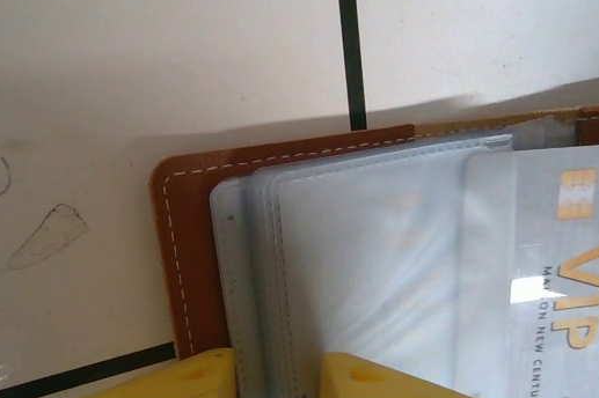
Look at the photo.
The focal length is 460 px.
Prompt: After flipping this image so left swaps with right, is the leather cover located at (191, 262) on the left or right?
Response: right

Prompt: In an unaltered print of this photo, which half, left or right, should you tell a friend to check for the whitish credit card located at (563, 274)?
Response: right

